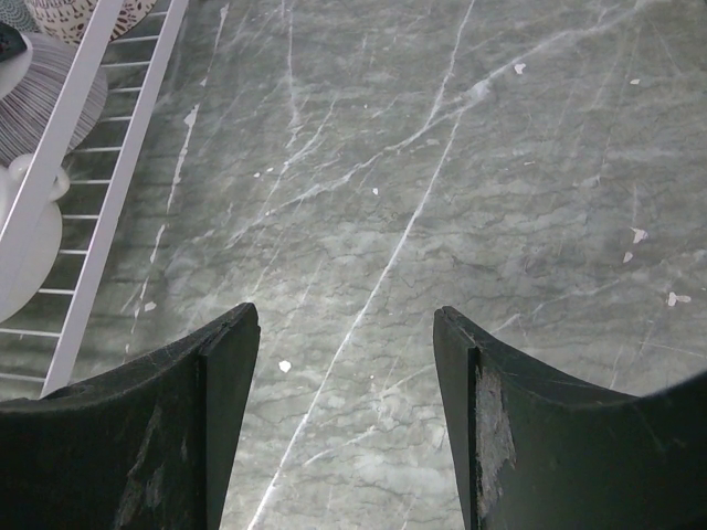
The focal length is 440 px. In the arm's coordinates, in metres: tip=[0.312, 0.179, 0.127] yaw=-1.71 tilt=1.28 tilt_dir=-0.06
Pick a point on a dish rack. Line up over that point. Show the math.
Dish rack: pixel (33, 192)
Where the gripper would land: (400, 364)
Error right in the picture: about -0.173 m
Error up in the picture: about 0.075 m
Picture right, in the arm's axes = (cos(yaw), sin(yaw)) = (cos(-1.71), sin(-1.71)) = (-0.139, -0.990)
Picture up, in the arm's axes = (-sin(yaw), cos(yaw)) = (0.990, -0.139)
Move = error right * picture right + error up * picture up = -0.173 * (-0.139, -0.990) + 0.075 * (0.990, -0.139) = (0.098, 0.161) m
New position = tip + move = (0.312, 0.179) + (0.098, 0.161) = (0.410, 0.340) m
Length of the move = sqrt(0.098^2 + 0.161^2) = 0.188 m
Lined up already (within 0.02 m)? 0.188 >= 0.02, so no
